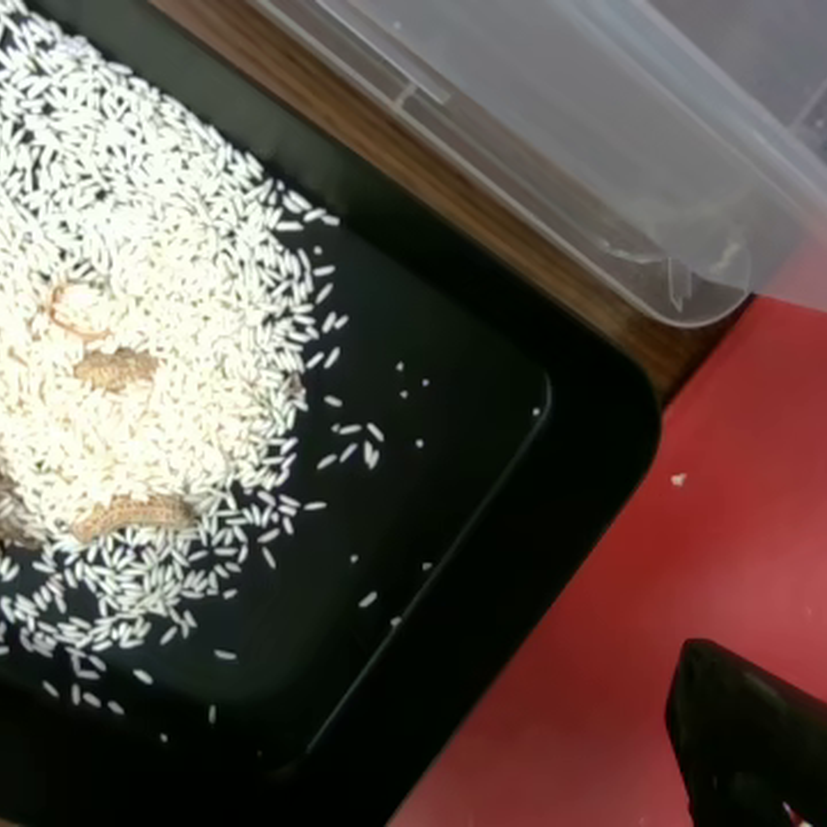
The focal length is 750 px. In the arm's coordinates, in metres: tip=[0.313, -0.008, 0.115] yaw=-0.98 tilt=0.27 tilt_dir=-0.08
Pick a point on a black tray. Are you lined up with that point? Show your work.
Black tray: at (345, 697)
Where the gripper would land: (237, 432)
Offset right in the image ≈ 0.034 m
Offset up in the image ≈ -0.091 m
Image right, in the arm's axes = (cos(yaw), sin(yaw)) = (cos(-0.98), sin(-0.98)) = (0.557, -0.830)
Image up, in the arm's axes = (-sin(yaw), cos(yaw)) = (0.830, 0.557)
Move = offset right × image right + offset up × image up = 0.034 × (0.557, -0.830) + (-0.091) × (0.830, 0.557) = (-0.057, -0.079) m
Goal = tip + move = (0.313, -0.008) + (-0.057, -0.079) = (0.256, -0.087) m
Length of the move = √((-0.057)² + (-0.079)²) = 0.097 m
Lined up (within 0.02 m)? 0.097 ≥ 0.02, so no
